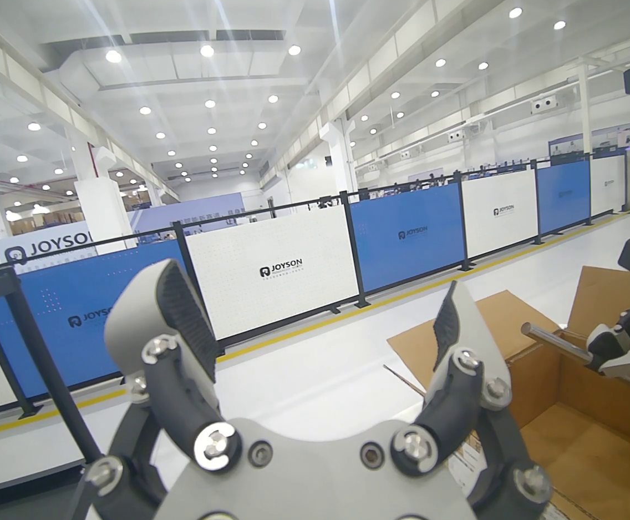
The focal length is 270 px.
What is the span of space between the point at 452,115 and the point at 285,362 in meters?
8.589

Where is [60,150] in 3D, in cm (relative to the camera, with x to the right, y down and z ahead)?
(-523.8, -225.9, 518.3)

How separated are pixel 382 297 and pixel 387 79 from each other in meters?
6.686

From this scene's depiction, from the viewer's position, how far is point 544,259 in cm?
287.2

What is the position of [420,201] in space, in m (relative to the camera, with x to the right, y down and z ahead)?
(1.104, -0.609, 2.779)

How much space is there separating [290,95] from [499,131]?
225.23 inches

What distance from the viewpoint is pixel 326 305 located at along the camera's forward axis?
2614 millimetres

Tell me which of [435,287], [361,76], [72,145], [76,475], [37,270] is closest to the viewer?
[76,475]

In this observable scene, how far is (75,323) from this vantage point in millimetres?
1915

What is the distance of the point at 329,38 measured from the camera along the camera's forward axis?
5712 mm

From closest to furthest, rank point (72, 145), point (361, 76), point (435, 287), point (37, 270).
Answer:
point (37, 270)
point (435, 287)
point (72, 145)
point (361, 76)

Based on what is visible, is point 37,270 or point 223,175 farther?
point 223,175

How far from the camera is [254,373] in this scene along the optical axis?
1914 millimetres

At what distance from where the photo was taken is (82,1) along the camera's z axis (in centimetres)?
368.0

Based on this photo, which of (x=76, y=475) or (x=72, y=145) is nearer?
(x=76, y=475)

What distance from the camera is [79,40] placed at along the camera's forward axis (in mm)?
4325

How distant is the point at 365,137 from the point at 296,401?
817.1 centimetres

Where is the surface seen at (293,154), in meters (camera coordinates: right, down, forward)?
(-0.631, -3.135, 7.939)

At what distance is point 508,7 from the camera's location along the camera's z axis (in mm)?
5017

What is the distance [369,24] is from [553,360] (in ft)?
24.213

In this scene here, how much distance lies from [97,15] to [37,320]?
16.760 feet

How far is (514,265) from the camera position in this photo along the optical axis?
294.1 centimetres

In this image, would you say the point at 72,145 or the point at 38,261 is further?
the point at 72,145
